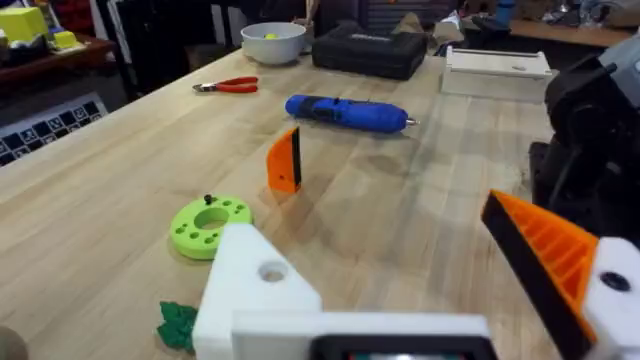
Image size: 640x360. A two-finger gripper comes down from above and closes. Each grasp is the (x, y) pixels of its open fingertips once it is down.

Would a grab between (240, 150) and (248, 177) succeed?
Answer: No

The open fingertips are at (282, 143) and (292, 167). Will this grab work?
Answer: Yes

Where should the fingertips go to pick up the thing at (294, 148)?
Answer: [[255, 150], [310, 158]]

